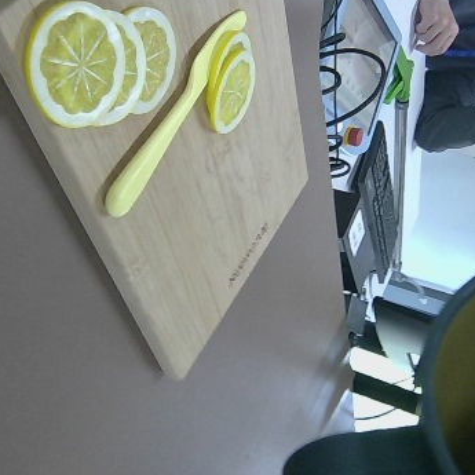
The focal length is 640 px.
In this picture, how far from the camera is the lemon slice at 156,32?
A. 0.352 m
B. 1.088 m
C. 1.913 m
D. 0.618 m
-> A
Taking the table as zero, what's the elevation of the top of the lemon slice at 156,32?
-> 0.020 m
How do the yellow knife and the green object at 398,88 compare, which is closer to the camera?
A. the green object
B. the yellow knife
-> B
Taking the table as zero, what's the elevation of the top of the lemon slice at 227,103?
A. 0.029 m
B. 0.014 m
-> A
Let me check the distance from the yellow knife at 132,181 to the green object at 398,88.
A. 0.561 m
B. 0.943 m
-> B
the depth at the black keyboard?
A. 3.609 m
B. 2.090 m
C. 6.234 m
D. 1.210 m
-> D
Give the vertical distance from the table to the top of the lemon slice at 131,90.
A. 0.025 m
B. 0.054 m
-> A
